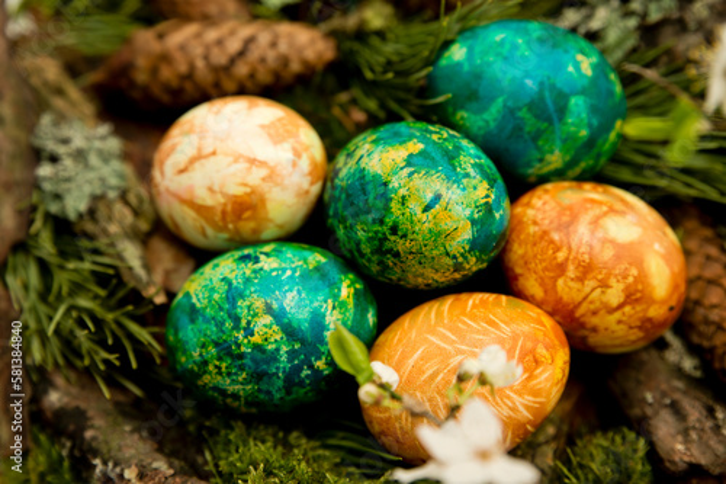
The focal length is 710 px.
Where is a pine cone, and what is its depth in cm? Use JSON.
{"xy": [214, 61], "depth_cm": 23.1}
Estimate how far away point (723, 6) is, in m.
0.236
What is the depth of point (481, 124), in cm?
20.3
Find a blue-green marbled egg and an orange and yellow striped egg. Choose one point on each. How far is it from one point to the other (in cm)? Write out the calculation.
Blue-green marbled egg: pixel (266, 324), depth: about 18.3 cm
Orange and yellow striped egg: pixel (458, 342), depth: about 17.9 cm
Difference across the image: about 4.9 cm
Depth difference = 18.3 - 17.9 = 0.4 cm
Straight-line distance = sqrt(difference across the image^2 + depth difference^2) = sqrt(4.9^2 + 0.4^2) = 4.9 cm
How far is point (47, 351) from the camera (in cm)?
20.9
